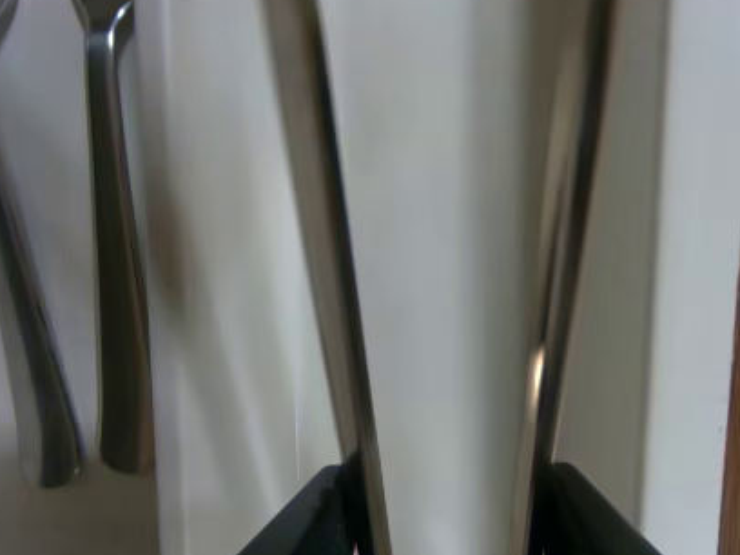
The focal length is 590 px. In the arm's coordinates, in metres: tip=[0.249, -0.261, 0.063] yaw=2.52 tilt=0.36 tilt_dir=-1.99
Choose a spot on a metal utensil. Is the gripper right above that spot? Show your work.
Metal utensil: pixel (127, 405)
Where the gripper would land: (468, 381)
Error right in the picture ≈ -0.098 m
Error up in the picture ≈ -0.010 m
Picture right, in the arm's axes = (cos(yaw), sin(yaw)) = (cos(2.52), sin(2.52)) = (-0.813, 0.582)
Picture up, in the arm's axes = (-sin(yaw), cos(yaw)) = (-0.582, -0.813)
Move = error right × picture right + error up × picture up = -0.098 × (-0.813, 0.582) + (-0.010) × (-0.582, -0.813) = (0.085, -0.049) m
New position = tip + move = (0.249, -0.261) + (0.085, -0.049) = (0.334, -0.310) m
Length of the move = √(0.085² + (-0.049)²) = 0.098 m
Lined up (within 0.02 m)? 0.098 ≥ 0.02, so no
